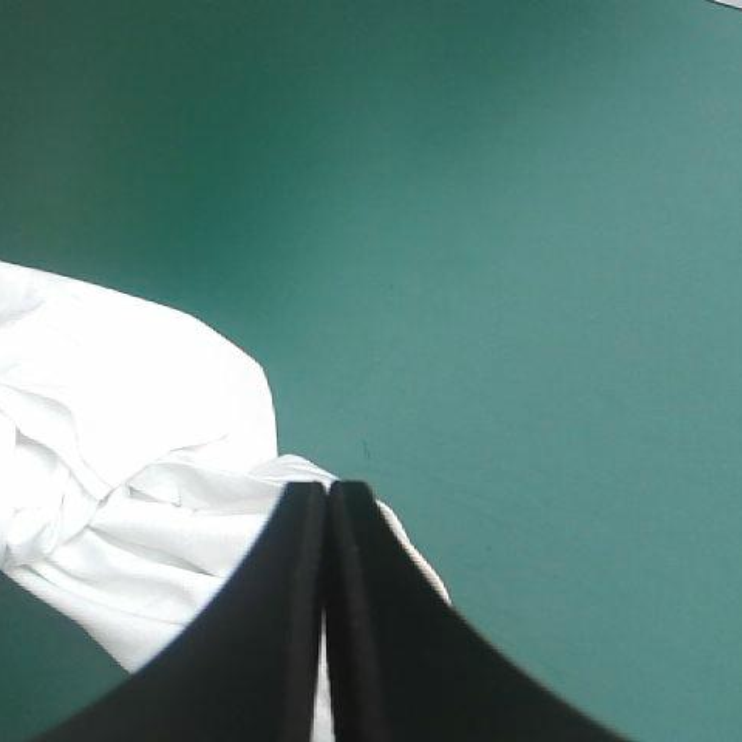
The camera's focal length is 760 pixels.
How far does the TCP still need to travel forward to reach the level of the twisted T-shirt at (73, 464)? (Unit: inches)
I'd say 9.3 in.

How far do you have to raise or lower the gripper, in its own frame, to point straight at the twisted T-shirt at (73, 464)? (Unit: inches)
It's 4.9 in down in the gripper's frame.

